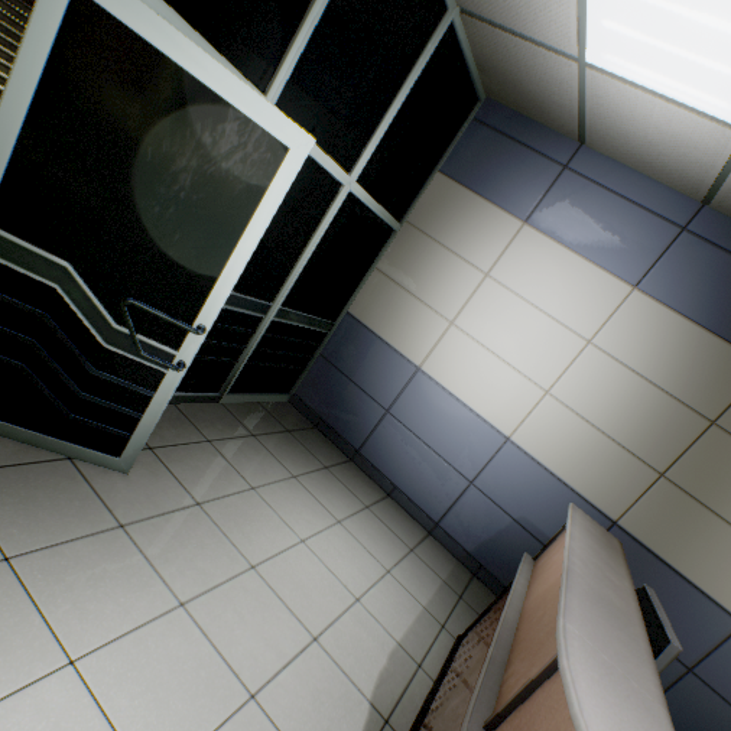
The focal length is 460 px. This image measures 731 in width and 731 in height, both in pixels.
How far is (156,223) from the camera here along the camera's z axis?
6.76 ft

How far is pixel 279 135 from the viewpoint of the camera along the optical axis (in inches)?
80.7

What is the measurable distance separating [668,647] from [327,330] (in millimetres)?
3530

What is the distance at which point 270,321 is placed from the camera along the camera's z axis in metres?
3.79

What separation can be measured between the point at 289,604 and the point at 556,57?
358cm

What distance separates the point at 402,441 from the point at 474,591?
1397 mm

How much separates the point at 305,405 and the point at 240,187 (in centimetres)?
287

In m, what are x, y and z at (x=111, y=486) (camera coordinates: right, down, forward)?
(-1.33, 0.64, 2.38)

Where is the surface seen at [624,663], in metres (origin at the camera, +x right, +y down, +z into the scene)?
(0.75, 0.86, 1.28)

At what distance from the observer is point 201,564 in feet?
7.45

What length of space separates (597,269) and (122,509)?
364 centimetres

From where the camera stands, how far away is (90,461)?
2.41 m

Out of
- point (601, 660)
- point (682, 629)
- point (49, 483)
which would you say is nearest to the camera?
point (601, 660)

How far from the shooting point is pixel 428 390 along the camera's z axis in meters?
4.18

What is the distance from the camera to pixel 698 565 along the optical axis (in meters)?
3.25

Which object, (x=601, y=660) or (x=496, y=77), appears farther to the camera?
(x=496, y=77)

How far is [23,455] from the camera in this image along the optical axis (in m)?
2.22

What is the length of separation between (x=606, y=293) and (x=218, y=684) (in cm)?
358

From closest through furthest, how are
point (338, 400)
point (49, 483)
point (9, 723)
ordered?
1. point (9, 723)
2. point (49, 483)
3. point (338, 400)

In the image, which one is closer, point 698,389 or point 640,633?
point 640,633

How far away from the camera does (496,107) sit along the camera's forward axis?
409 cm

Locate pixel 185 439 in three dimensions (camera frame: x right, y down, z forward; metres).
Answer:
(-1.23, 0.52, 3.13)

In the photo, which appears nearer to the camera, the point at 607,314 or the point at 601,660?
the point at 601,660
